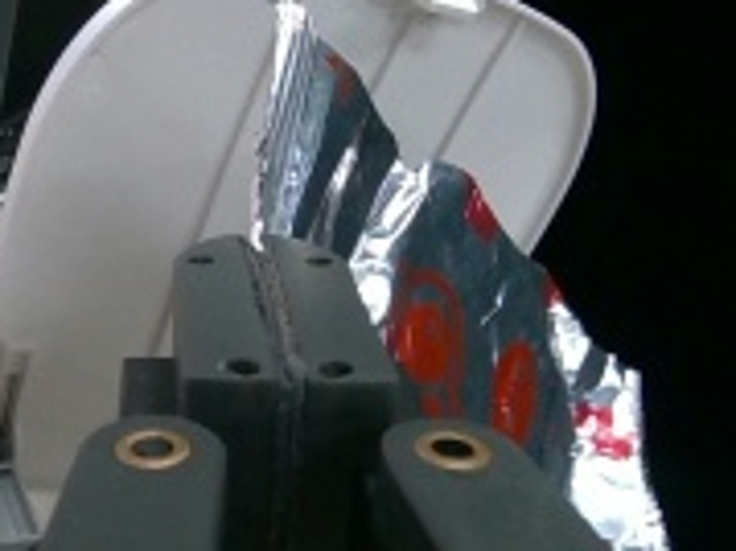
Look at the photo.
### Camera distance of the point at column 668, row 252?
112.2 cm

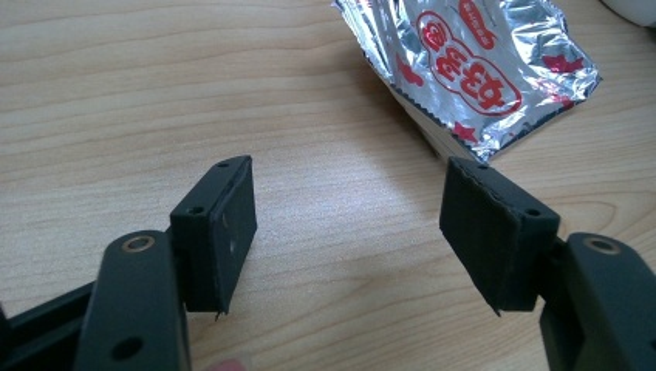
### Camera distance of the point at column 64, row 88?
12.0 cm

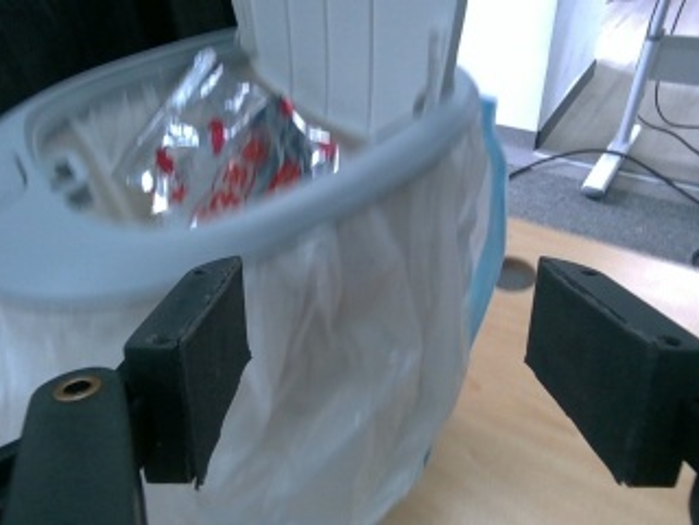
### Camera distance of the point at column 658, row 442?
7.1 cm

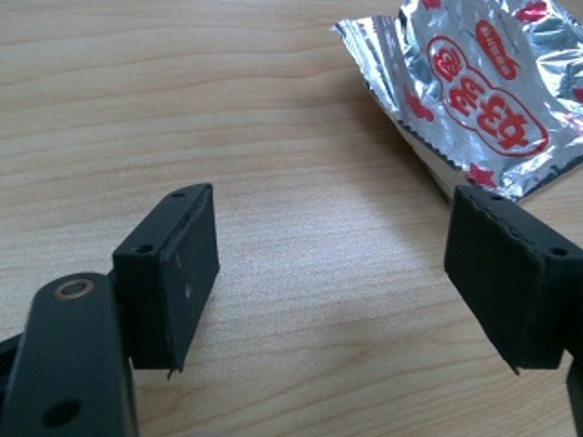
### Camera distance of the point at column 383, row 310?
12.6 cm

